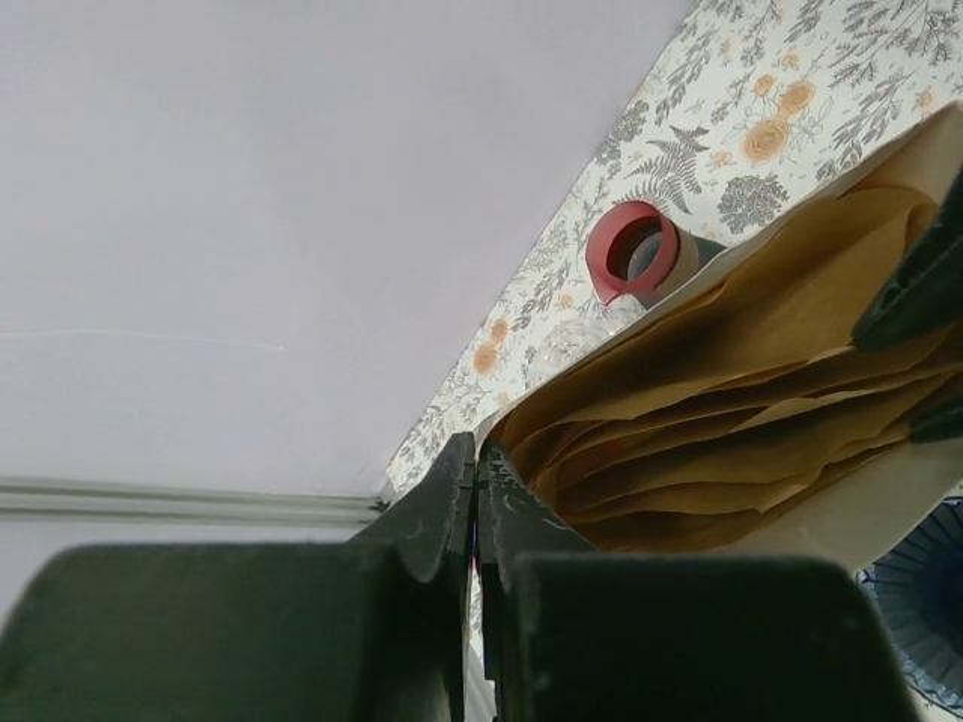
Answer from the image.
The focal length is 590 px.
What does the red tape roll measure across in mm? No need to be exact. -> ~75 millimeters.
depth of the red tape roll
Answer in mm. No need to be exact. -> ~477 millimeters.
